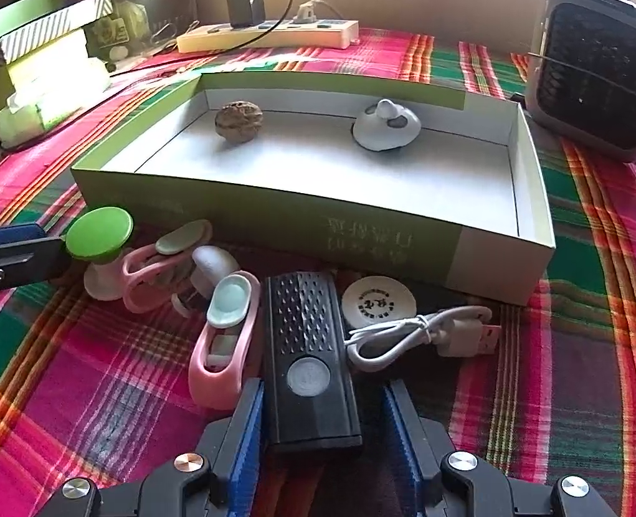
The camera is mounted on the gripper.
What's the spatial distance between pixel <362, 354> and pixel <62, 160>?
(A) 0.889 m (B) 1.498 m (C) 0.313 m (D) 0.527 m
C
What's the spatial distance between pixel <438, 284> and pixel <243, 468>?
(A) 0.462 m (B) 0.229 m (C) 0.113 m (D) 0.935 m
C
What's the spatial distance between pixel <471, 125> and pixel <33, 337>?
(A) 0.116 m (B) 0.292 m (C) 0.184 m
B
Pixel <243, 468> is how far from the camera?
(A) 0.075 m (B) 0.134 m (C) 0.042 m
A
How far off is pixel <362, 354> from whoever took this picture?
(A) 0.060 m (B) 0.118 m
B
